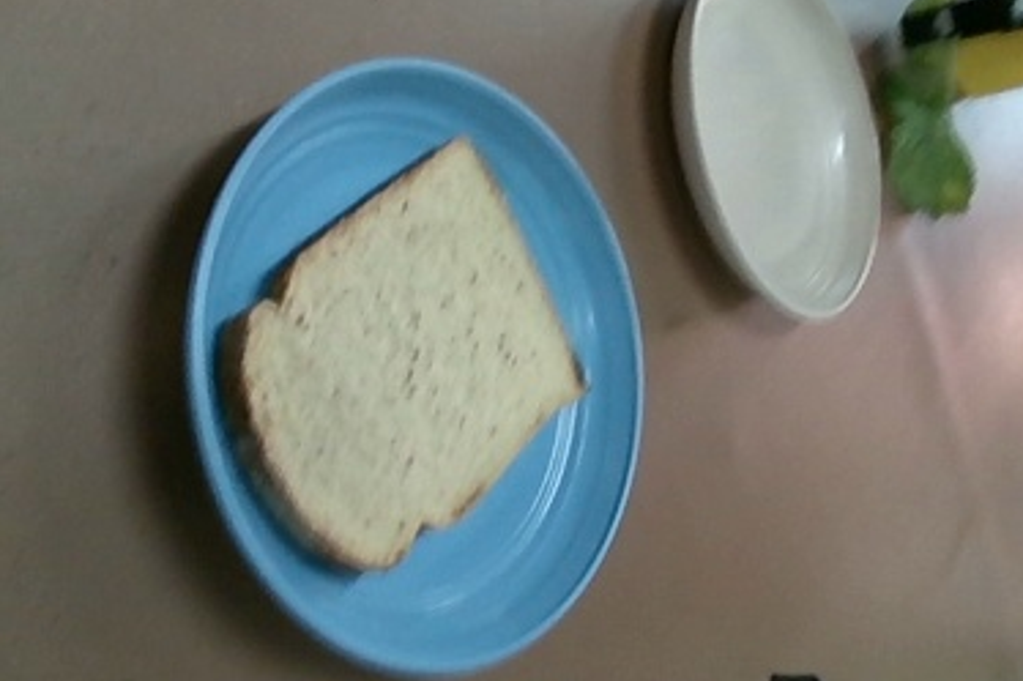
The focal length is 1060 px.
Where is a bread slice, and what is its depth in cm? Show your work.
Location: (400, 365)
Opposite edges: (313, 243), (492, 485)
Size in pixels = √((492 − 313)² + (485 − 243)²) = 301 px
Real size ≈ 10.0 cm
Depth = focal length × real size ÷ size in pixels = 1060 × 10.0 ÷ 301 = 35.2 cm
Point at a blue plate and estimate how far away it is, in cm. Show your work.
Location: (485, 583)
Opposite edges: (414, 61), (414, 674)
Size in pixels = 674 − 61 = 613 px
Real size ≈ 19.3 cm
Depth = focal length × real size ÷ size in pixels = 1060 × 19.3 ÷ 613 = 33.4 cm
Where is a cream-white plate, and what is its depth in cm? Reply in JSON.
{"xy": [772, 105], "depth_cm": 57.6}
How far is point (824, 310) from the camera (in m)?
0.56
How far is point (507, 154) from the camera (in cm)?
39.0
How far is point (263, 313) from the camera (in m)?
0.30
